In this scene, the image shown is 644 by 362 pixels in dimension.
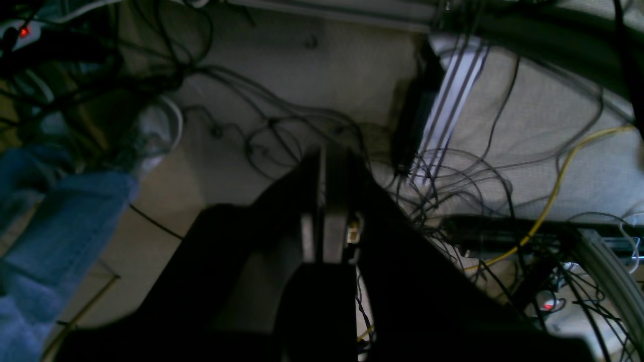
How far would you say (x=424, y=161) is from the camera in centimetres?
40.8
